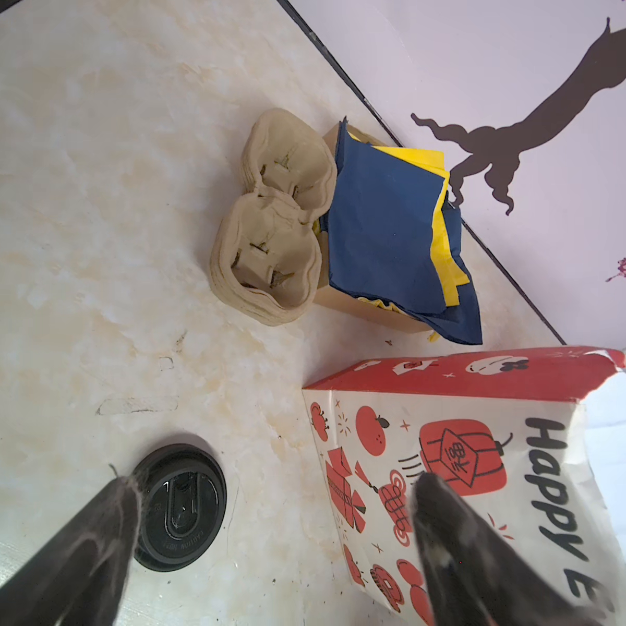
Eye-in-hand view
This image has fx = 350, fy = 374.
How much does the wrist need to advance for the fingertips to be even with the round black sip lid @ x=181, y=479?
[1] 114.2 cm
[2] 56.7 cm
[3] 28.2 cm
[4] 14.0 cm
4
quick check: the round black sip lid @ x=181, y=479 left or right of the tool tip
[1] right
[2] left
2
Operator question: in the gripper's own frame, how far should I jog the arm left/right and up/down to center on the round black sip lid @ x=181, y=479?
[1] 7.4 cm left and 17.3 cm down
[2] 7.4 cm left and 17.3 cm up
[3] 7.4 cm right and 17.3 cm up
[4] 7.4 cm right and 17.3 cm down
1
